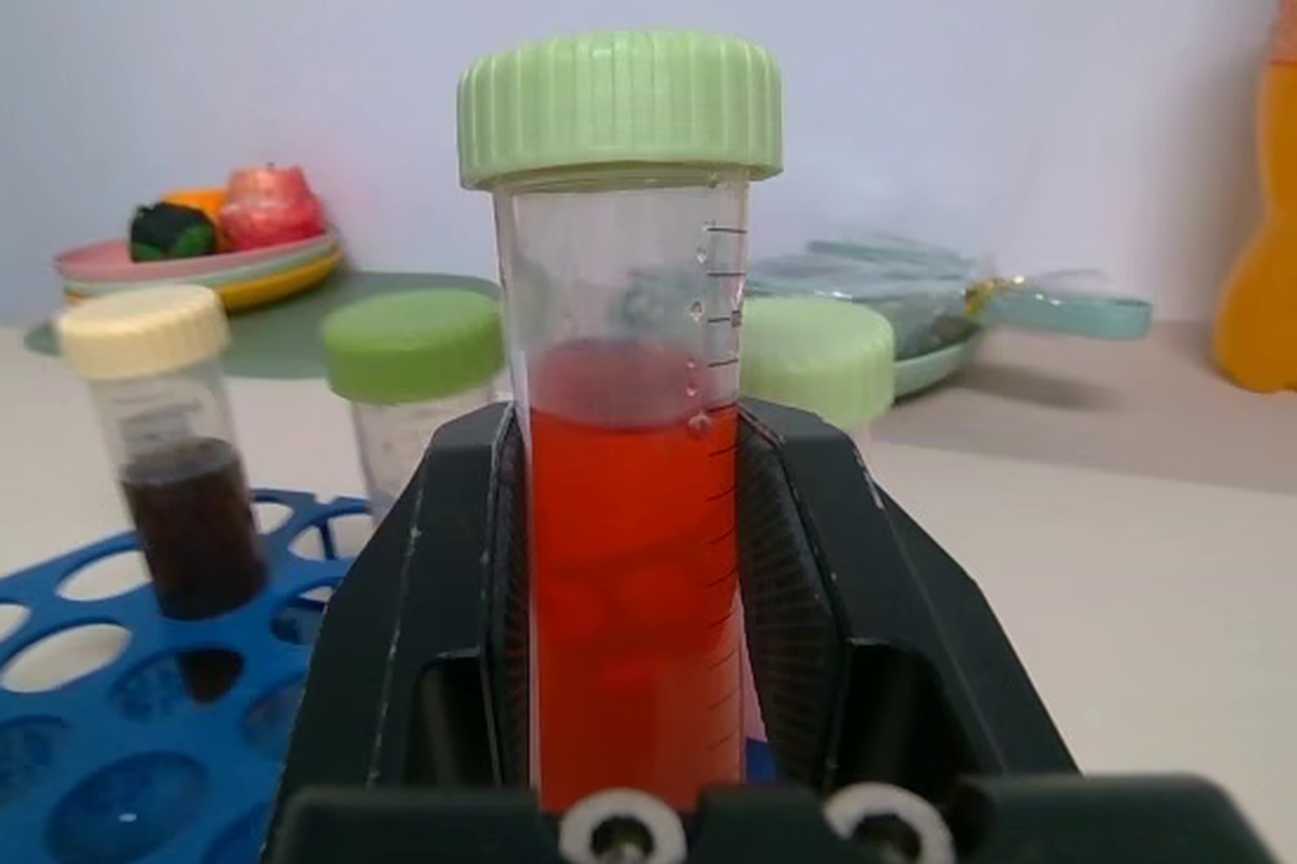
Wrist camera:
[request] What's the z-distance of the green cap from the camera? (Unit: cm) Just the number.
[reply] 7.7
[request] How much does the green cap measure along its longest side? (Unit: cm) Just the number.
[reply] 3.0
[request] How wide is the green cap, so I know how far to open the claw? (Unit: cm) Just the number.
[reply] 1.1
